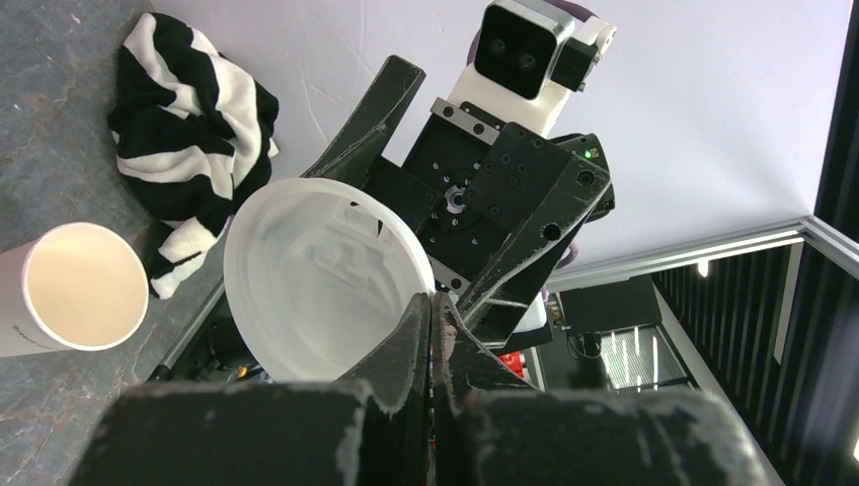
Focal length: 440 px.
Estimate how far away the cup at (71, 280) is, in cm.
29.5
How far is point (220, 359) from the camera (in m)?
0.53
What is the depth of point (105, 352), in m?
0.41
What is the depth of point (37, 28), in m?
0.42
